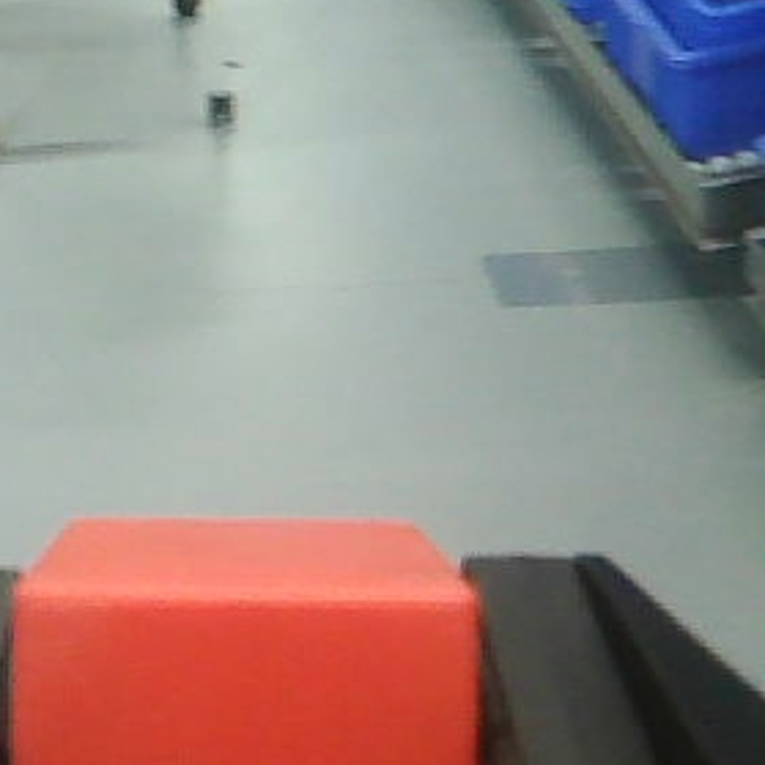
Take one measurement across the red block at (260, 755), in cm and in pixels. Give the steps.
Actual span: about 3.3 cm
Opposite edges: (12, 755), (475, 755)
Span in the image = 475 - 12 = 463 px
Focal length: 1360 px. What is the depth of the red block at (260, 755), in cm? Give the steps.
Distance from the camera = focal length * actual span / span in the image = 1360 * 3.3 / 463 = 9.7 cm
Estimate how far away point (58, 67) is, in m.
2.491
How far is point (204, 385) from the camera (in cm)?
173.7
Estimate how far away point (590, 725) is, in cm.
9.3
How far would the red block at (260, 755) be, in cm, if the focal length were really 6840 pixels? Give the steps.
Distance from the camera = focal length * actual span / span in the image = 6840 * 3.3 / 463 = 48.8 cm
